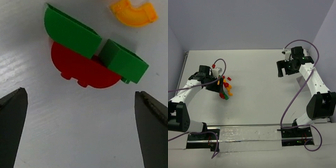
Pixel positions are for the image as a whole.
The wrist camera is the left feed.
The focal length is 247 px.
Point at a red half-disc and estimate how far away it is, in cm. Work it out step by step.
Pixel: (84, 70)
Endpoints: (50, 58), (118, 81)
Apparent span = sqrt((118 - 50)^2 + (81 - 58)^2) = 72 px
True span ≈ 5.9 cm
Distance from the camera = focal length * true span / apparent span = 247 * 5.9 / 72 = 20.2 cm
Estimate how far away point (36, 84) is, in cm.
22.2
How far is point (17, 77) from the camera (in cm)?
21.6
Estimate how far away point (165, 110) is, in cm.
10.9
